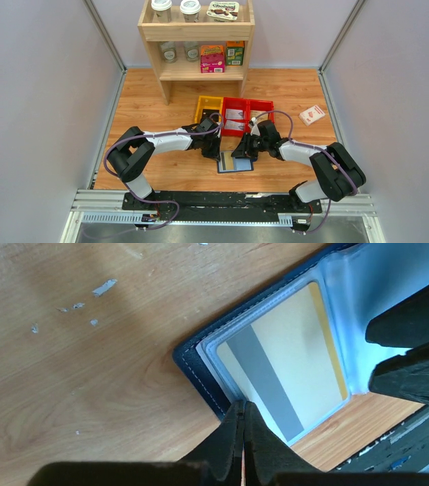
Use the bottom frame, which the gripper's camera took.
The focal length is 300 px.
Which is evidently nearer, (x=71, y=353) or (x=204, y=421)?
(x=71, y=353)

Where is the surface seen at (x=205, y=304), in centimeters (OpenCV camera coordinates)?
(-0.3, -2.5, 12.2)

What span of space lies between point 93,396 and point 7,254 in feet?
0.18

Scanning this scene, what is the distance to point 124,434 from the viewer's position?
141 millimetres

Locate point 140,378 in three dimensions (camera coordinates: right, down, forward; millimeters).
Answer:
(-31, 6, 129)

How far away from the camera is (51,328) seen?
0.11 meters

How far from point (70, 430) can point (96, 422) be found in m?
0.01

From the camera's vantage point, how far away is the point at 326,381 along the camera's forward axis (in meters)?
0.16

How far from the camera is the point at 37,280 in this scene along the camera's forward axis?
0.10 m

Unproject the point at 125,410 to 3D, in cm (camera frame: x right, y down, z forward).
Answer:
(-3.9, 2.0, 13.5)

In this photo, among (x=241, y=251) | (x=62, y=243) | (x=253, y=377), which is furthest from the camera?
(x=253, y=377)

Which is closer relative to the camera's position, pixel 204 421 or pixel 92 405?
pixel 92 405

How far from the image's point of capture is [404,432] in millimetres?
256

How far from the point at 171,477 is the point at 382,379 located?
0.11 meters

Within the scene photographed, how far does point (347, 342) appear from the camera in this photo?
15.1 centimetres

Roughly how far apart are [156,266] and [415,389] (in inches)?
4.37

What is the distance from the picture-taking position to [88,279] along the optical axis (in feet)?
0.34

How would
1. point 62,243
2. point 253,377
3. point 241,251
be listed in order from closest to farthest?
point 62,243
point 241,251
point 253,377

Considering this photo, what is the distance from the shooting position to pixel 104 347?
0.12 meters

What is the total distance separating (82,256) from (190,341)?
0.05 m

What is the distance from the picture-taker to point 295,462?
7.6 cm

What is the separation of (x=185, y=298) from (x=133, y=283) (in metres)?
0.02

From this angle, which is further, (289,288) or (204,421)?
(204,421)
